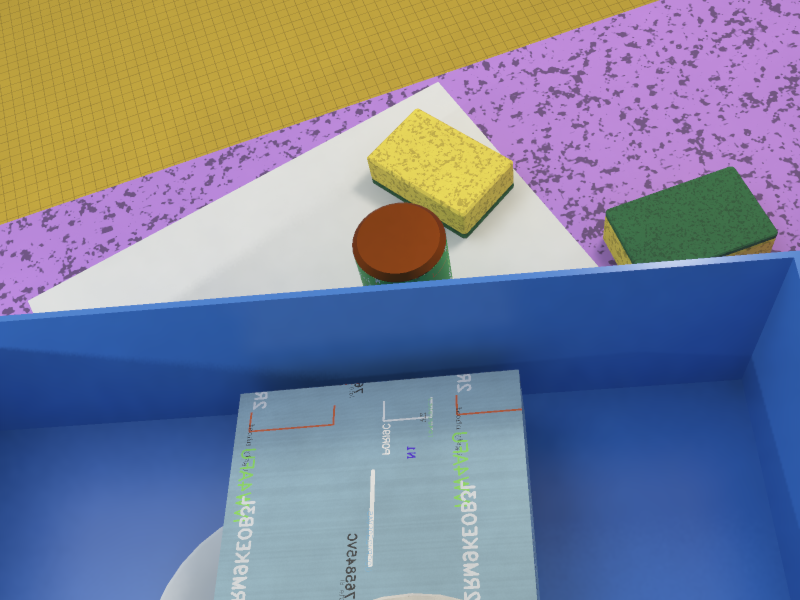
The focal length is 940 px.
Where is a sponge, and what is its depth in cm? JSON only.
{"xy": [690, 222], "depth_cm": 72.6}
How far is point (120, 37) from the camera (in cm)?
193.5
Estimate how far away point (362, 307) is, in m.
0.59
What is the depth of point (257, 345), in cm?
63.5
